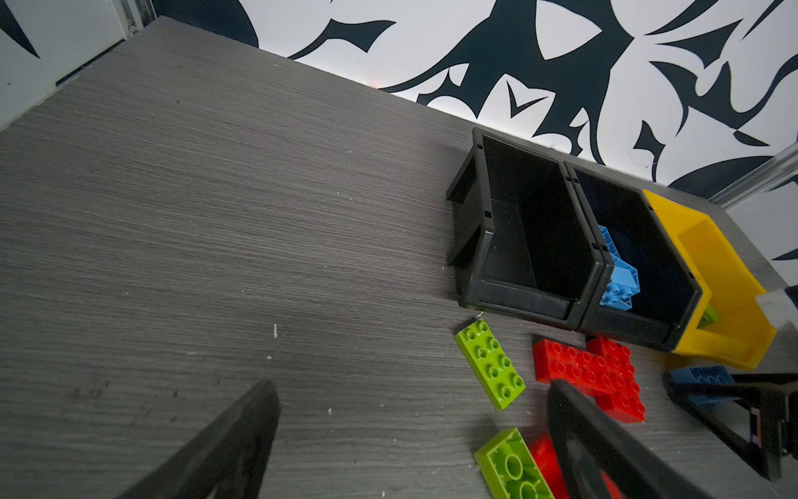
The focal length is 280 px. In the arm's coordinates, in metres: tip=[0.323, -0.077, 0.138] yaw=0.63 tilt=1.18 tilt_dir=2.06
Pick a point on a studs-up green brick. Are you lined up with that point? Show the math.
Studs-up green brick: pixel (503, 383)
Where the gripper would land if lowered straight down: (348, 443)
Offset right in the picture ≈ 0.120 m
Offset up in the picture ≈ 0.039 m
Picture right, in the arm's axes = (cos(yaw), sin(yaw)) = (cos(0.63), sin(0.63)) = (0.808, 0.589)
Picture up, in the arm's axes = (-sin(yaw), cos(yaw)) = (-0.589, 0.808)
Move = offset right · picture right + offset up · picture up = 0.120 · (0.808, 0.589) + 0.039 · (-0.589, 0.808) = (0.074, 0.102) m
Goal = tip + move = (0.323, -0.077) + (0.074, 0.102) = (0.397, 0.025) m
Length of the move = √(0.074² + 0.102²) = 0.126 m
Lined up (within 0.02 m)? 0.126 ≥ 0.02, so no
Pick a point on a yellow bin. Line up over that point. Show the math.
Yellow bin: pixel (732, 342)
Where the gripper would land if lowered straight down: (348, 443)
Offset right in the picture ≈ 0.415 m
Offset up in the picture ≈ 0.089 m
Picture right, in the arm's axes = (cos(yaw), sin(yaw)) = (cos(0.63), sin(0.63)) = (0.808, 0.589)
Picture up, in the arm's axes = (-sin(yaw), cos(yaw)) = (-0.589, 0.808)
Move = offset right · picture right + offset up · picture up = 0.415 · (0.808, 0.589) + 0.089 · (-0.589, 0.808) = (0.283, 0.316) m
Goal = tip + move = (0.323, -0.077) + (0.283, 0.316) = (0.606, 0.239) m
Length of the move = √(0.283² + 0.316²) = 0.424 m
Lined up to begin with (within 0.02 m)? 0.424 ≥ 0.02, so no
